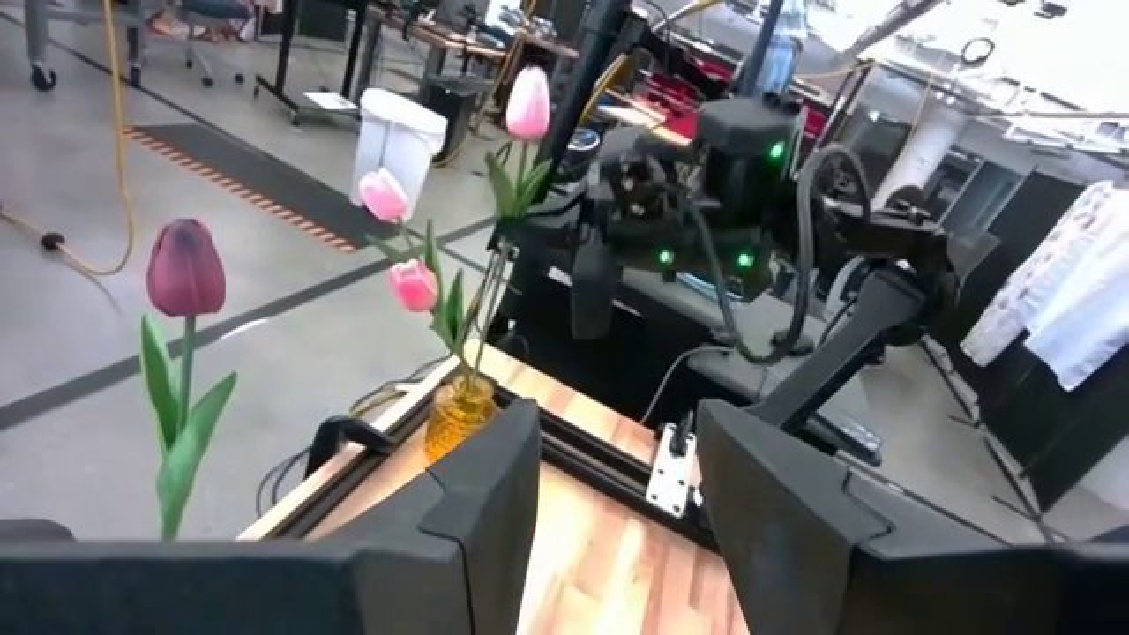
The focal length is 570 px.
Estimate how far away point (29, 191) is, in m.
2.214
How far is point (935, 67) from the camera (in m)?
4.277
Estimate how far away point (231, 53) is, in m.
4.723
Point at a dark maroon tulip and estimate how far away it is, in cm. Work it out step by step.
Pixel: (186, 279)
Opposite edges: (186, 219), (186, 314)
Size in pixels = 314 - 219 = 95 px
Physical size ≈ 4.5 cm
Depth = focal length * physical size / size in pixels = 570 * 4.5 / 95 = 27.0 cm
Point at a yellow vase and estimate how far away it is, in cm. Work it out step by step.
Pixel: (464, 408)
Opposite edges: (425, 434), (491, 384)
Size in pixels = sqrt((491 - 425)^2 + (434 - 384)^2) = 83 px
Physical size ≈ 9.4 cm
Depth = focal length * physical size / size in pixels = 570 * 9.4 / 83 = 64.6 cm
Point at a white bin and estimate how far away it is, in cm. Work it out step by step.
Pixel: (401, 126)
Opposite edges: (359, 144), (431, 158)
Size in pixels = sqrt((431 - 359)^2 + (158 - 144)^2) = 73 px
Physical size ≈ 41.4 cm
Depth = focal length * physical size / size in pixels = 570 * 41.4 / 73 = 323.3 cm
